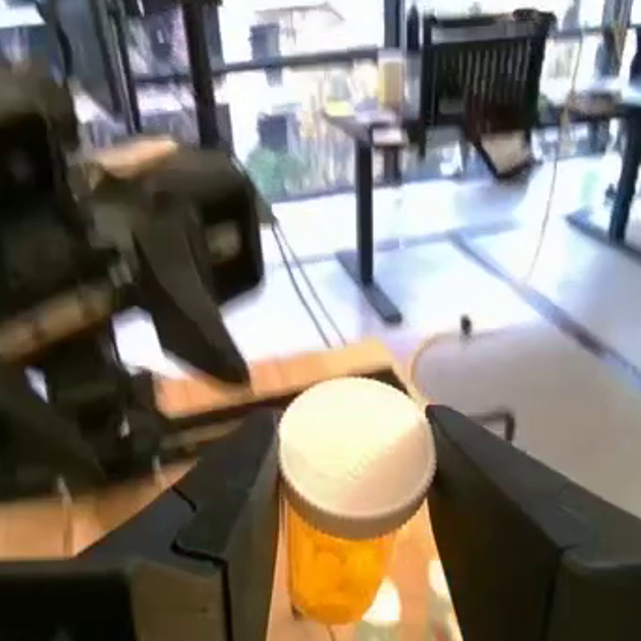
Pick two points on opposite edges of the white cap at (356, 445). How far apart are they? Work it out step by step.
True size ≈ 2.6 cm
Edges: (356, 379), (356, 538)
Size in pixels = 538 − 379 = 159 px
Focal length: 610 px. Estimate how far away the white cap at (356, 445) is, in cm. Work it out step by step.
Distance = focal length × true size / size in pixels = 610 × 2.6 / 159 = 10.0 cm
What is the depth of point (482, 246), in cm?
319.8
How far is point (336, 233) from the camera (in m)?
3.448
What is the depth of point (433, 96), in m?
2.109
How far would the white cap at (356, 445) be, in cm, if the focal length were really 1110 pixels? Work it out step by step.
Distance = focal length × true size / size in pixels = 1110 × 2.6 / 159 = 18.2 cm
